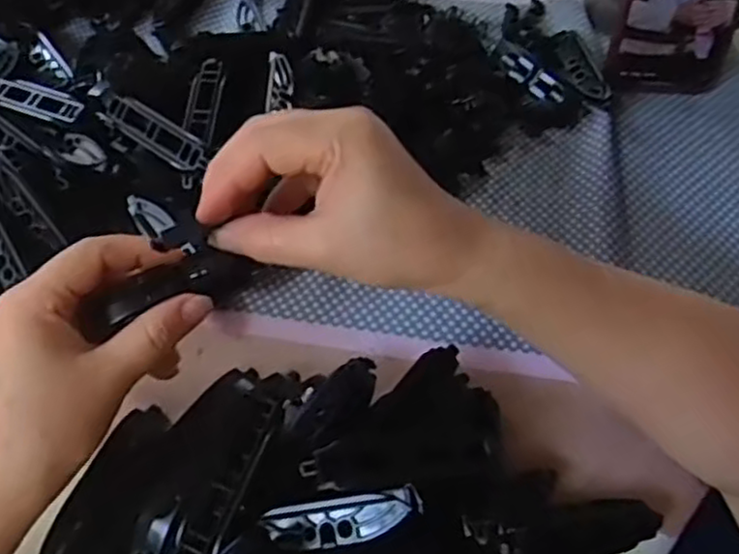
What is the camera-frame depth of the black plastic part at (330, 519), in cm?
29.8
